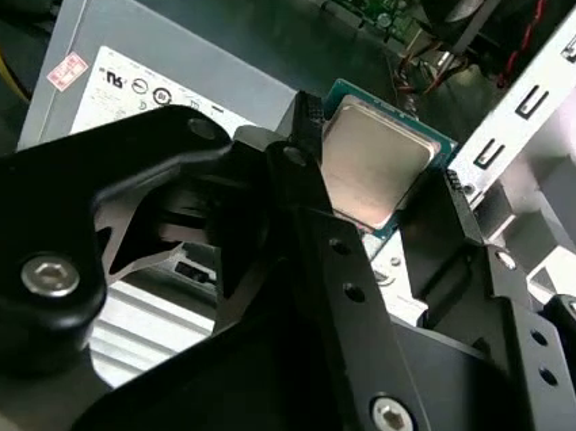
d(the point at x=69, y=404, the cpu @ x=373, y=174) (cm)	10.2
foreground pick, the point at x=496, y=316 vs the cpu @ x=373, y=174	point at x=496, y=316
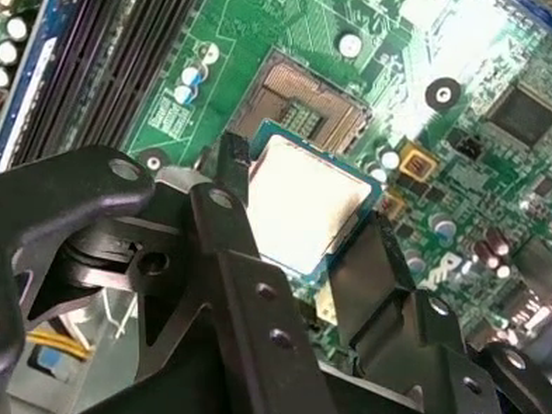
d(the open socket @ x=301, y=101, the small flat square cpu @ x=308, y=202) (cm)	5.6
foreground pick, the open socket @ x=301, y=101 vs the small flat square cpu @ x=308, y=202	small flat square cpu
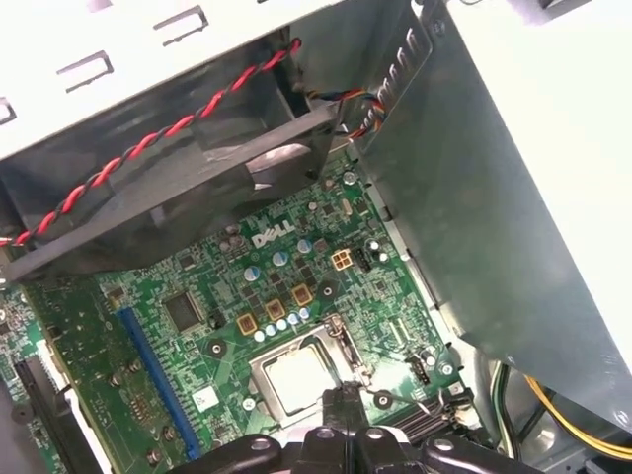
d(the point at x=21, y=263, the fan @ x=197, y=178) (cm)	4.7
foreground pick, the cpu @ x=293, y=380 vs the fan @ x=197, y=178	fan
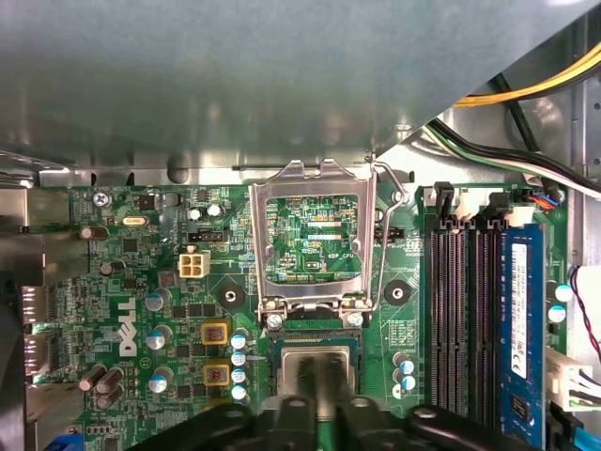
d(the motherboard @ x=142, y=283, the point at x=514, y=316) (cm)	16.0
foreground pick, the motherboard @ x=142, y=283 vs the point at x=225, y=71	point at x=225, y=71
